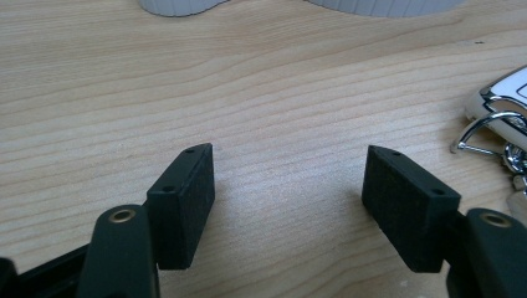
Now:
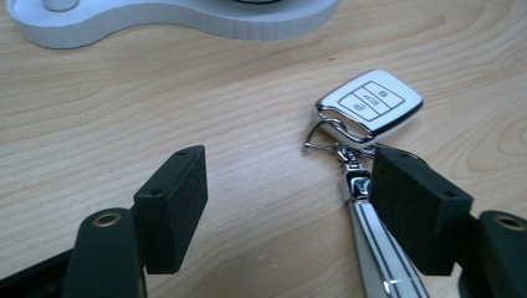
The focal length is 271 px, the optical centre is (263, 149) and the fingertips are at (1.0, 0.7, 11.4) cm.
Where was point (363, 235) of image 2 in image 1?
out of view
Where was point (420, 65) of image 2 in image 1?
out of view
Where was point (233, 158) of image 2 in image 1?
[360, 151]
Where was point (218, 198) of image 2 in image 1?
[342, 198]
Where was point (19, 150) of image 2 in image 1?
[127, 116]
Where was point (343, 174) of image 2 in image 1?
[516, 190]
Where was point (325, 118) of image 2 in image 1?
[496, 112]
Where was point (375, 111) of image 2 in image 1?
out of view
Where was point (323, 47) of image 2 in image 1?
[467, 28]
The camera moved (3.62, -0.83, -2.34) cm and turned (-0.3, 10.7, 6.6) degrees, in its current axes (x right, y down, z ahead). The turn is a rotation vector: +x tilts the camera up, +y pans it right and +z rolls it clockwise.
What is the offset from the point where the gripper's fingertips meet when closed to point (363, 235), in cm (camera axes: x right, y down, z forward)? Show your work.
In image 1: out of view, so can't triangulate
Depth by eye ≈ 12.4 cm
Right of the camera = (x - centre x) · depth / focal length = (363 - 263) · 12.4 / 271 = 4.6 cm
Down from the camera = (y - centre y) · depth / focal length = (235 - 149) · 12.4 / 271 = 3.9 cm
Offset = (right, down, depth) - fingertips = (4.6, 3.9, 12.4) - (1.0, 0.7, 11.4) = (3.6, 3.2, 1.0) cm
Between the fingers? no
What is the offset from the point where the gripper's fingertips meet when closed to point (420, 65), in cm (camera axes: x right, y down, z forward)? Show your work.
In image 1: out of view, so can't triangulate
Depth by eye ≈ 20.5 cm
Right of the camera = (x - centre x) · depth / focal length = (420 - 263) · 20.5 / 271 = 11.9 cm
Down from the camera = (y - centre y) · depth / focal length = (65 - 149) · 20.5 / 271 = -6.4 cm
Offset = (right, down, depth) - fingertips = (11.9, -6.4, 20.5) - (1.0, 0.7, 11.4) = (10.9, -7.1, 9.1) cm
Between the fingers? no
